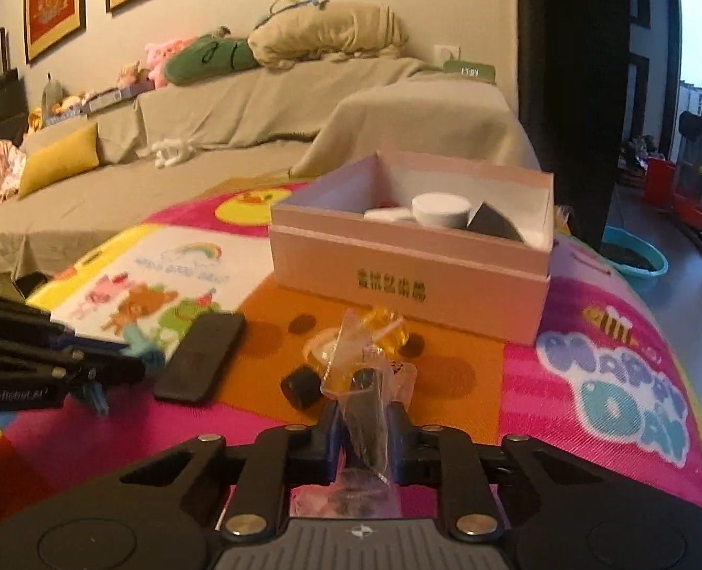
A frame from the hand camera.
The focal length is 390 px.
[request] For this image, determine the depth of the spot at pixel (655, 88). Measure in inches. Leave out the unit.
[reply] 94.5
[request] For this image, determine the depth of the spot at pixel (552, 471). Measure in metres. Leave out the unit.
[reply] 0.070
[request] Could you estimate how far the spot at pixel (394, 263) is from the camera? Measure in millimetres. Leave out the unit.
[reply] 253
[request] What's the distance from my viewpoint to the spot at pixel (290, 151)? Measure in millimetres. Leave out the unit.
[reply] 1046
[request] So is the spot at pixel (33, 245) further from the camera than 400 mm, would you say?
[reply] Yep
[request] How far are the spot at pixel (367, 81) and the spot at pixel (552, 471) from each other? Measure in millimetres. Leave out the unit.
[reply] 1181
